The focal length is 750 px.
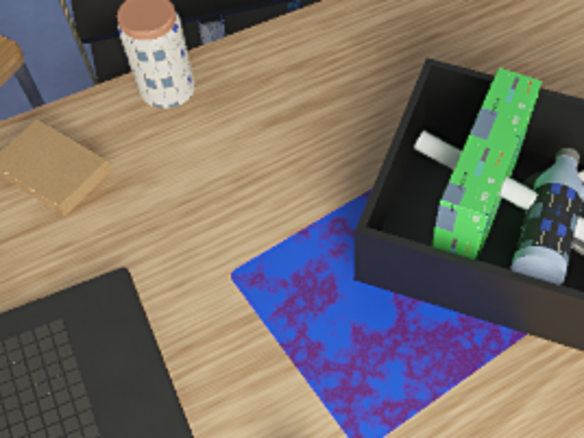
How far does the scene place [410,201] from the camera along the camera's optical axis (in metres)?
1.05

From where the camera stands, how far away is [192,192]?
1085 mm

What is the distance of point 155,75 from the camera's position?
1.11 meters

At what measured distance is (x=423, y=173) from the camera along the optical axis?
1076 mm

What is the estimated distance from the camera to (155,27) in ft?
3.46

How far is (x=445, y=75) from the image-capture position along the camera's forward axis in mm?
1036

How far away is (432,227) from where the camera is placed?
102.5 cm

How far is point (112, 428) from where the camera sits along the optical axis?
88.7 cm

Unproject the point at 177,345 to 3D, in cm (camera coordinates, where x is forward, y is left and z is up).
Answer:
(95.4, 14.3, -16.1)

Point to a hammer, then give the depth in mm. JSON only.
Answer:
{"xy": [582, 229], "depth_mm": 904}
